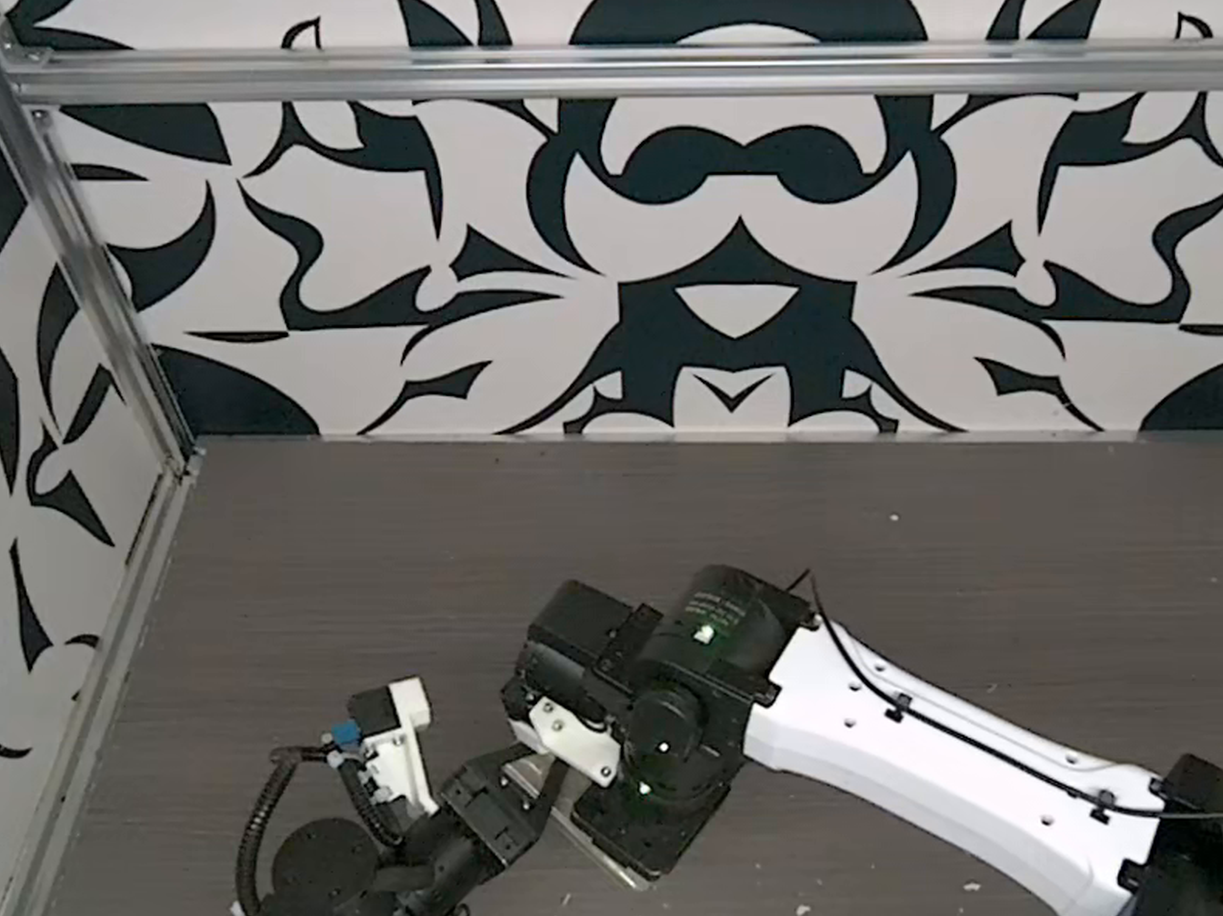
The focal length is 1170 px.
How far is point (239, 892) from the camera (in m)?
0.613
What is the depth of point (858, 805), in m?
0.553
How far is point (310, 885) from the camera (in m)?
0.631
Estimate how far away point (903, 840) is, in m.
0.545
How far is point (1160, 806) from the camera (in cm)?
50.4
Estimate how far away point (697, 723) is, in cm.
54.0
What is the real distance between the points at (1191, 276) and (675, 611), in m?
0.803
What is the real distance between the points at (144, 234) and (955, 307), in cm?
76.7
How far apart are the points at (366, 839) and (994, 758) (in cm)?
34.6
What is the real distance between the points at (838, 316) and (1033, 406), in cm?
24.8
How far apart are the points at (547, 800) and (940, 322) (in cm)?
66.0
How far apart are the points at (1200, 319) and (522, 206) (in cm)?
67.4
